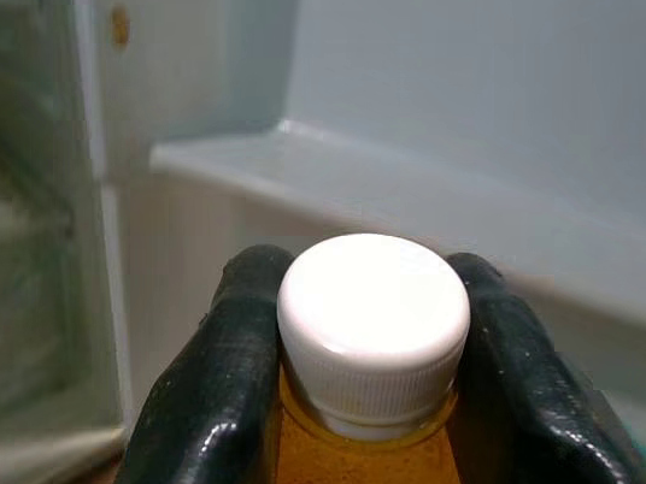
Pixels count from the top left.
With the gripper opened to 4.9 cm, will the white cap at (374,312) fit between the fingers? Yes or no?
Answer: Yes.
